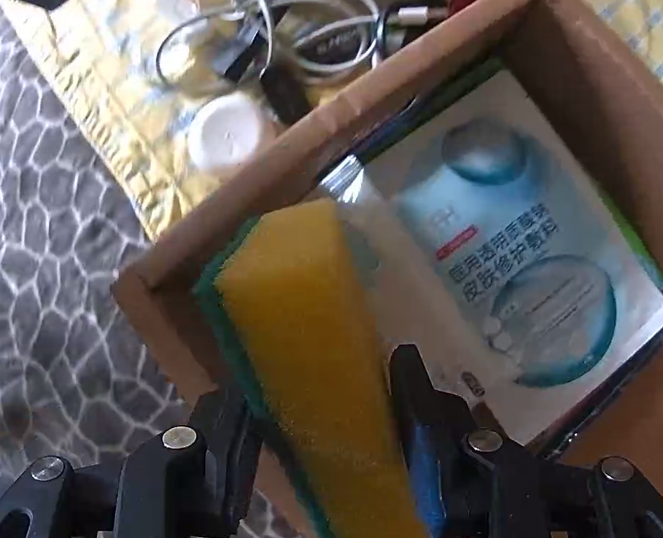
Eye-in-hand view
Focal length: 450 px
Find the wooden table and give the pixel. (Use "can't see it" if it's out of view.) can't see it
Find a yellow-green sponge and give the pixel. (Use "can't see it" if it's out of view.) 319,359
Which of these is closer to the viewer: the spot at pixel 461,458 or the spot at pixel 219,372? The spot at pixel 461,458
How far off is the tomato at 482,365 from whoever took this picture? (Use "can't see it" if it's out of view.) can't see it
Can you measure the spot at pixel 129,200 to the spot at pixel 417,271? 6.5 inches
